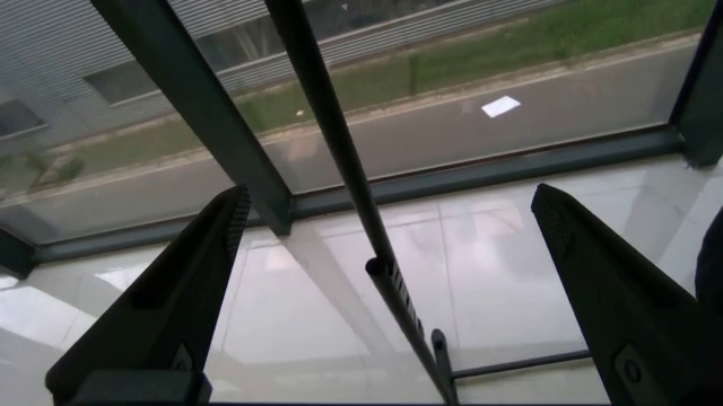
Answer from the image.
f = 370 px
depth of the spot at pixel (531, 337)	1000 millimeters.
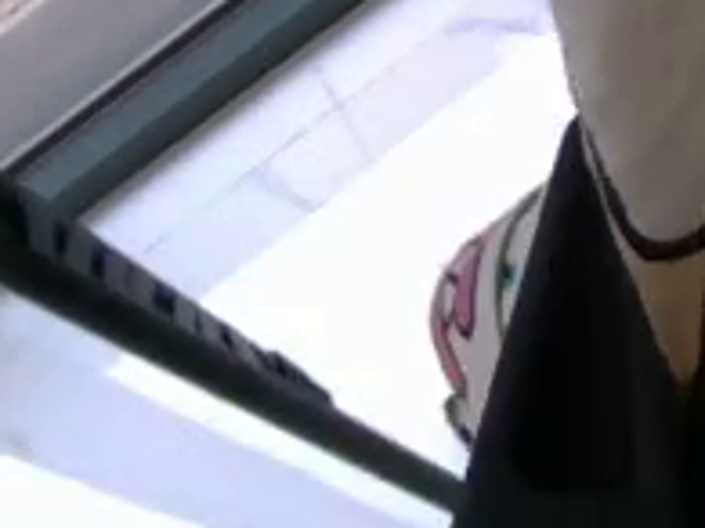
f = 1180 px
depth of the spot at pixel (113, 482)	1349 millimeters.
